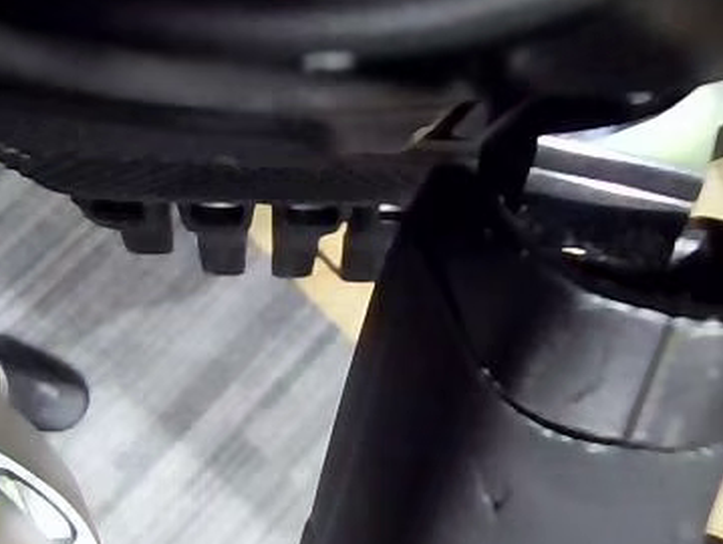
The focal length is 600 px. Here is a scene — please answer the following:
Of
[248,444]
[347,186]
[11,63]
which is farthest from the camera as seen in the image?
[248,444]

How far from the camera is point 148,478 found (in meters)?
0.582

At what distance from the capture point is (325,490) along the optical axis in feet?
0.229

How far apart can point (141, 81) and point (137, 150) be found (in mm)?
12

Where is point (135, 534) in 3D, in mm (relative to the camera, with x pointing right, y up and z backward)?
(-235, -274, -577)

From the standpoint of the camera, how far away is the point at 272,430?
0.636 metres

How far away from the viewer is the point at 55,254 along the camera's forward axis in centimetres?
54.9

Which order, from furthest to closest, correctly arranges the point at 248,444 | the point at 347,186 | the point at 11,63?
1. the point at 248,444
2. the point at 347,186
3. the point at 11,63

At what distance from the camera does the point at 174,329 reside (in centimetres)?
59.3

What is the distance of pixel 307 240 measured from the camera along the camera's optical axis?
0.128m

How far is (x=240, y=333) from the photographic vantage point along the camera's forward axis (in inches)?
24.43

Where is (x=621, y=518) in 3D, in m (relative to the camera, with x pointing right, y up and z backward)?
(0.021, -0.020, -0.049)

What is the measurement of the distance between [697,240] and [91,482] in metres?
0.624

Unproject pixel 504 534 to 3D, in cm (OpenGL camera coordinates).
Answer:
(1.2, -2.2, -4.9)

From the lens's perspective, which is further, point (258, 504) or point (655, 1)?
point (258, 504)

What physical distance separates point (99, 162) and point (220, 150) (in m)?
0.022

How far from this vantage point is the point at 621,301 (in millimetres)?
45

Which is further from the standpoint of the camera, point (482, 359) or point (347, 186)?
point (347, 186)

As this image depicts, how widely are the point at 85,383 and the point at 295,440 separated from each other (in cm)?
23.0

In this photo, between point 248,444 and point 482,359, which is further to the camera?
point 248,444

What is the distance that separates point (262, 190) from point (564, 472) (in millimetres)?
53

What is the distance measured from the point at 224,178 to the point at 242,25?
3.7cm

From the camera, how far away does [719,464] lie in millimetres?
50
